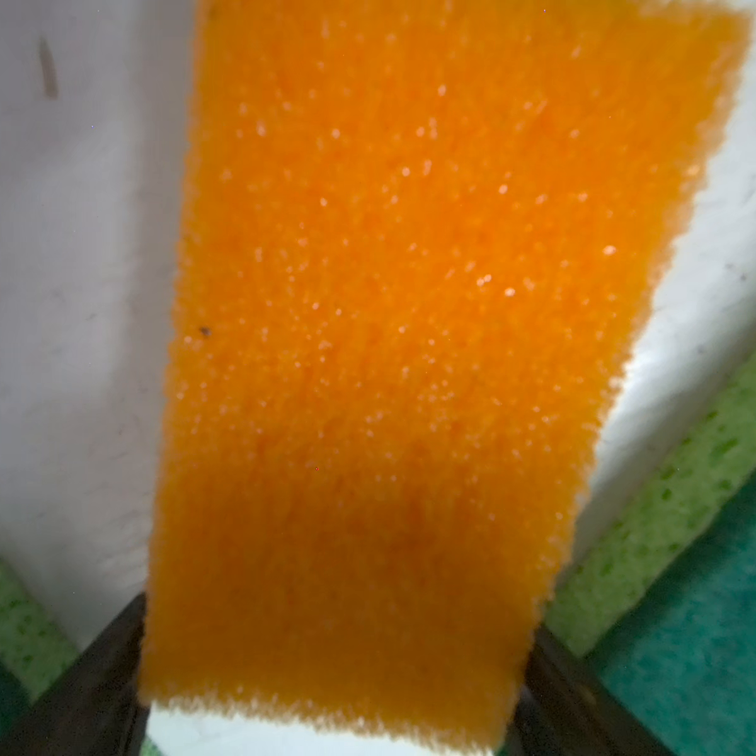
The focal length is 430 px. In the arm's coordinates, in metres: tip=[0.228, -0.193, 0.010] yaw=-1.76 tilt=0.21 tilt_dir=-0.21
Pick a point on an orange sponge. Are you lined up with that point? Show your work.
Orange sponge: pixel (373, 328)
Going straight down, the gripper lands at: (317, 601)
Offset right in the image ≈ 0.008 m
Offset up in the image ≈ 0.063 m
Image right, in the arm's axes = (cos(yaw), sin(yaw)) = (cos(-1.76), sin(-1.76)) = (-0.188, -0.982)
Image up, in the arm's axes = (-sin(yaw), cos(yaw)) = (0.982, -0.188)
Move = offset right · image right + offset up · image up = 0.008 · (-0.188, -0.982) + 0.063 · (0.982, -0.188) = (0.060, -0.020) m
Goal = tip + move = (0.228, -0.193) + (0.060, -0.020) = (0.288, -0.213) m
Length of the move = √(0.060² + (-0.020)²) = 0.063 m
Lined up (within 0.02 m)? 0.063 ≥ 0.02, so no
